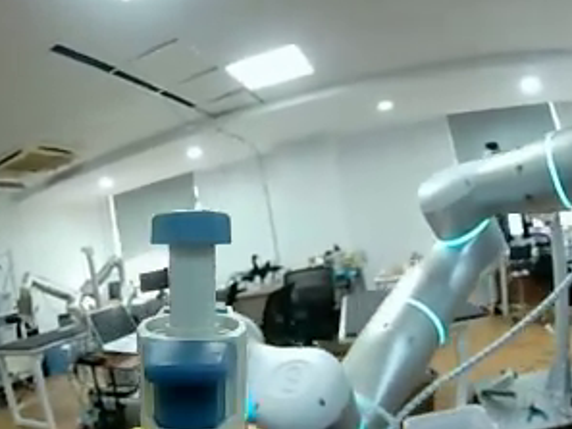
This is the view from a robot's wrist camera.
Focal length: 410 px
Taking 3 m as the threshold, is the spot at <390, 108> beyond it from the camera? Answer yes or no.
Answer: yes
is the spot at <318, 272> nearer to camera compared to the spot at <299, 149>
Answer yes or no.
Answer: yes
Give me the range from the camera to the spot at <309, 97>. [meters] Answer in a sentence.
Answer: The distance between the lens and the spot at <309, 97> is 3.86 m.
Guess how far the spot at <6, 283> is from the lens. [meters] Answer in a sentence.
Answer: The camera sees the spot at <6, 283> at a depth of 4.30 m.
Which of the spot at <226, 85> and the spot at <351, 145> is the camera farther from? Answer in a sentence.
Answer: Depth comparison of the spot at <226, 85> and the spot at <351, 145>: the farther is the spot at <351, 145>.
How far apart, point to point, are the spot at <351, 145> and the spot at <309, 97>? [meters] Answer in a sentence.
Answer: The spot at <309, 97> lies at a distance from the spot at <351, 145> of about 1.63 m.
